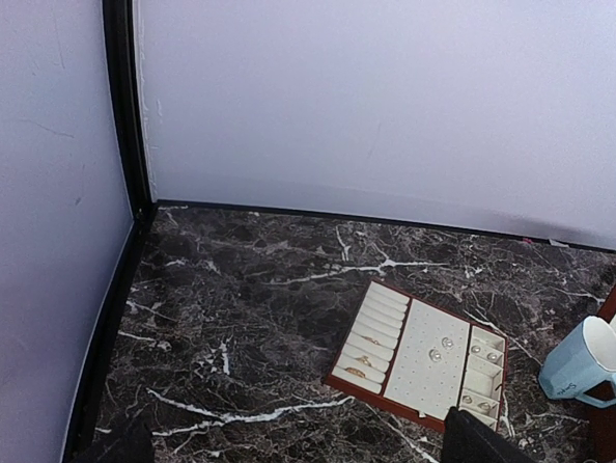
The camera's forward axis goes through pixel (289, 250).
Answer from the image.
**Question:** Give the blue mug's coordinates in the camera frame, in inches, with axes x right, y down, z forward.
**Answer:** [13.7, 5.0, 11.8]

